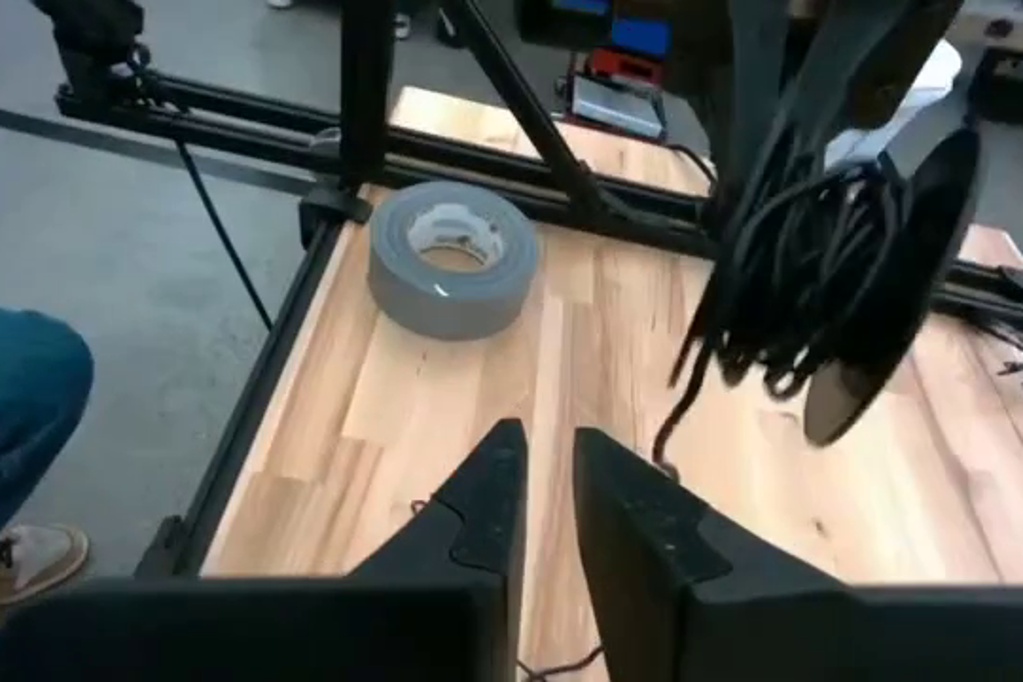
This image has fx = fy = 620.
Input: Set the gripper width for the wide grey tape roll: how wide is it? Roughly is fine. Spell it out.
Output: thirteen centimetres
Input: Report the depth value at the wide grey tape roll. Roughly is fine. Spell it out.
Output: forty-five centimetres
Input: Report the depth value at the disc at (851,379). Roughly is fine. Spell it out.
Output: eleven centimetres
